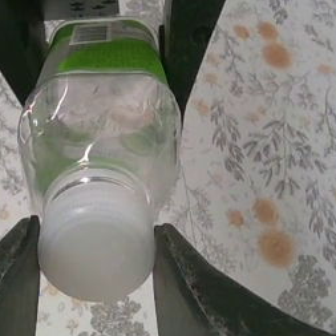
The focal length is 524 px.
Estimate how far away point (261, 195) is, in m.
0.586
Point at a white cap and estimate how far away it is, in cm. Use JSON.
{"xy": [96, 238], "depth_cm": 13.8}
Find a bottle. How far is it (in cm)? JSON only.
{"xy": [101, 116], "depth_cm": 17.4}
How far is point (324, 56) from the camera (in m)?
0.695
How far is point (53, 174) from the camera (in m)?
0.172
